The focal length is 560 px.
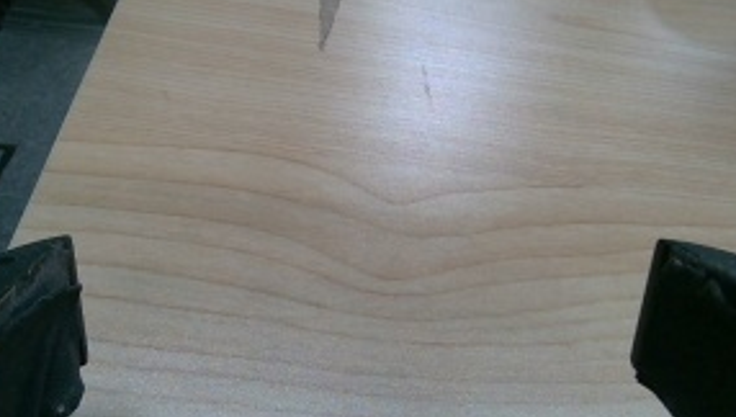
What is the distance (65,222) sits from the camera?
120 mm

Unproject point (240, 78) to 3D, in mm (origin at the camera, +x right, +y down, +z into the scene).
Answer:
(-38, -39, 166)

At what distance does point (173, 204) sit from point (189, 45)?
6.5 cm

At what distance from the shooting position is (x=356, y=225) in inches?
5.45

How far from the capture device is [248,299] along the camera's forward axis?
118 millimetres

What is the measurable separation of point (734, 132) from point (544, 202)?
0.09 metres

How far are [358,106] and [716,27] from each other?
0.17 m

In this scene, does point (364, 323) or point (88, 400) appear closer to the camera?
point (88, 400)

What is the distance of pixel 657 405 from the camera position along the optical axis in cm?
12.4

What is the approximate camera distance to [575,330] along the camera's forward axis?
0.435 feet

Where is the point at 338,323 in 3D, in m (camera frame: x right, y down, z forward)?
(-0.007, 0.025, 0.119)

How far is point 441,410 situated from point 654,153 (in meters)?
0.12

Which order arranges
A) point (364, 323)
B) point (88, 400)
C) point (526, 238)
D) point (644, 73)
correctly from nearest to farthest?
point (88, 400) → point (364, 323) → point (526, 238) → point (644, 73)

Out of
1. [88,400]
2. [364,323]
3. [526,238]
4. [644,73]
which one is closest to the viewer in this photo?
[88,400]

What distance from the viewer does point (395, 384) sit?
11.3 cm

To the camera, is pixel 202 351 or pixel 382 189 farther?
pixel 382 189

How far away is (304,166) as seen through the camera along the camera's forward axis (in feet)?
0.48

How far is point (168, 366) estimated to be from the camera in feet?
0.34

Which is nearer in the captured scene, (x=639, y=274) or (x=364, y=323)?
(x=364, y=323)

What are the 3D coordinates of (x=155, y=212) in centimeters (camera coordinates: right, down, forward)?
(-5.0, 0.1, 12.8)

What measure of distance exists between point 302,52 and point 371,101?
29mm

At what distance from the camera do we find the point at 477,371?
120 mm

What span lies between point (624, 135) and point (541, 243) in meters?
0.06
